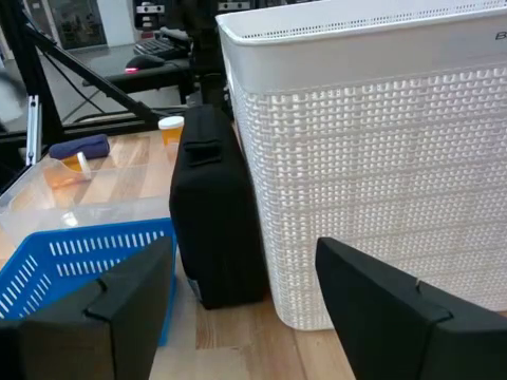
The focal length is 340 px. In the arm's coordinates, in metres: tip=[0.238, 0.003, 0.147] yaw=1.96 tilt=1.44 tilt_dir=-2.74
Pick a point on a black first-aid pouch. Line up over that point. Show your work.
Black first-aid pouch: at (214, 212)
Spot straight below the gripper: below the image
Error right in the image ~ -0.017 m
Error up in the image ~ 0.126 m
Image right, in the arm's axes = (cos(yaw), sin(yaw)) = (cos(1.96), sin(1.96)) = (-0.379, 0.925)
Image up, in the arm's axes = (-sin(yaw), cos(yaw)) = (-0.925, -0.379)
Move = error right * image right + error up * image up = -0.017 * (-0.379, 0.925) + 0.126 * (-0.925, -0.379) = (-0.110, -0.063) m
New position = tip + move = (0.238, 0.003) + (-0.110, -0.063) = (0.128, -0.060) m
Length of the move = sqrt((-0.110)**2 + (-0.063)**2) = 0.127 m
Lined up before moving (within 0.02 m)? 0.127 >= 0.02, so no
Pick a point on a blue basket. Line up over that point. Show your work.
Blue basket: at (55, 273)
Spot straight below the gripper: below the image
Error right in the image ~ -0.192 m
Error up in the image ~ 0.181 m
Image right, in the arm's axes = (cos(yaw), sin(yaw)) = (cos(1.96), sin(1.96)) = (-0.379, 0.925)
Image up, in the arm's axes = (-sin(yaw), cos(yaw)) = (-0.925, -0.379)
Move = error right * image right + error up * image up = -0.192 * (-0.379, 0.925) + 0.181 * (-0.925, -0.379) = (-0.095, -0.246) m
New position = tip + move = (0.238, 0.003) + (-0.095, -0.246) = (0.143, -0.243) m
Length of the move = sqrt((-0.095)**2 + (-0.246)**2) = 0.264 m
Lined up before moving (within 0.02 m)? 0.264 >= 0.02, so no
